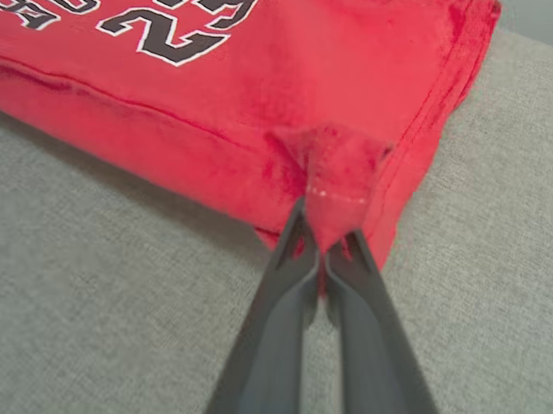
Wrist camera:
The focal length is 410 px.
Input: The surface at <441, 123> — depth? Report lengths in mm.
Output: 210 mm
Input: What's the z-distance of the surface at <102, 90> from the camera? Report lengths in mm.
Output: 197 mm
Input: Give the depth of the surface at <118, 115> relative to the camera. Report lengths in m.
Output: 0.194 m
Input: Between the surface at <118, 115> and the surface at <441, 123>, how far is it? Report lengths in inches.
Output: 6.5 in
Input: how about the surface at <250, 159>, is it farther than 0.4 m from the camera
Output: no
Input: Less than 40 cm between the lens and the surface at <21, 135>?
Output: yes
